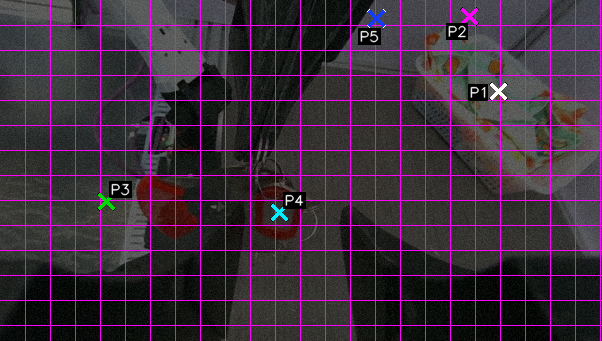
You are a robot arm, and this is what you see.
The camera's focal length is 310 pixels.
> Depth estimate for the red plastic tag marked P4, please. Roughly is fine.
151 mm.
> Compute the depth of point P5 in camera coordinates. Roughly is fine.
701 mm.
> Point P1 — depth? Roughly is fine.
637 mm.
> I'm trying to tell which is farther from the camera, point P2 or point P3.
Point P2.
